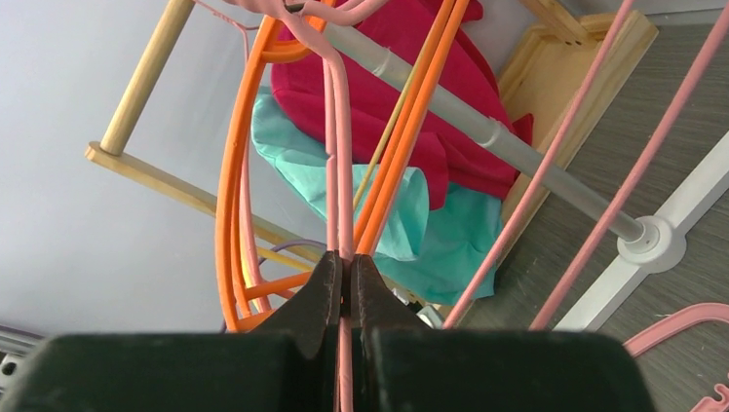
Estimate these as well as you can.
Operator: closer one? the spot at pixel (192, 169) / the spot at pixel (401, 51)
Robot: That would be the spot at pixel (401, 51).
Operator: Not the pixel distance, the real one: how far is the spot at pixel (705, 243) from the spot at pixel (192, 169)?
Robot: 28.7 inches
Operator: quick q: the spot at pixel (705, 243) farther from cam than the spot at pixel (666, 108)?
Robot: no
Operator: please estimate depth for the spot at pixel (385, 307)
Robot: 3.6 inches, roughly.
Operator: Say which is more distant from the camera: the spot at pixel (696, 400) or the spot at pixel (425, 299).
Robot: The farther one is the spot at pixel (425, 299).
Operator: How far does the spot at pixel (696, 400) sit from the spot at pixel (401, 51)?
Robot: Just about 20.5 inches.
